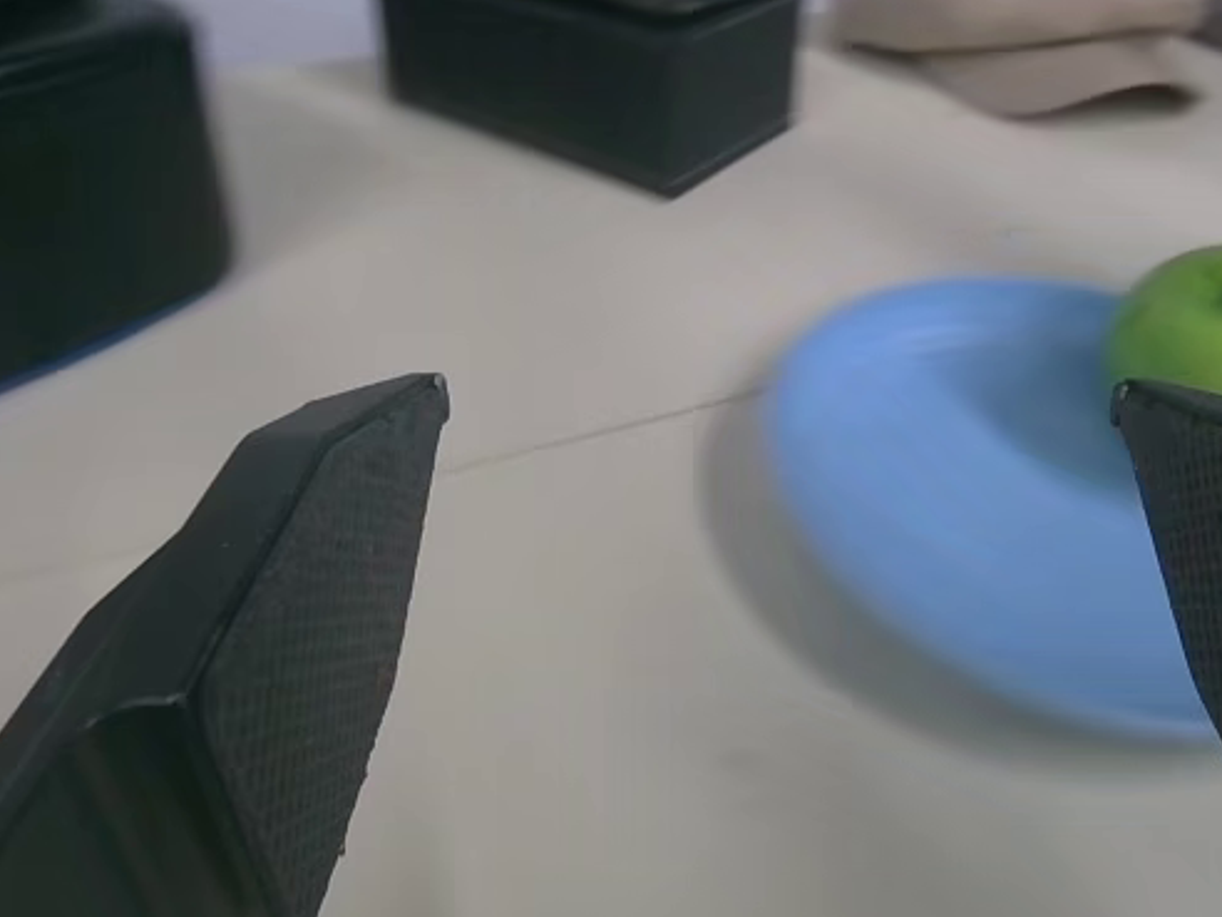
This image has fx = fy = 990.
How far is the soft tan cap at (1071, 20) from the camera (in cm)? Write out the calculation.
Real size ≈ 21.0 cm
Endpoints: (849, 42), (1203, 8)
Size in the image = √((1203 − 849)² + (42 − 8)²) = 356 px
Depth = focal length × real size / size in the image = 990 × 21.0 / 356 = 58.4 cm
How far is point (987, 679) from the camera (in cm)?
21.6
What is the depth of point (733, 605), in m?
0.256
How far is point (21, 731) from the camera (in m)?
0.055
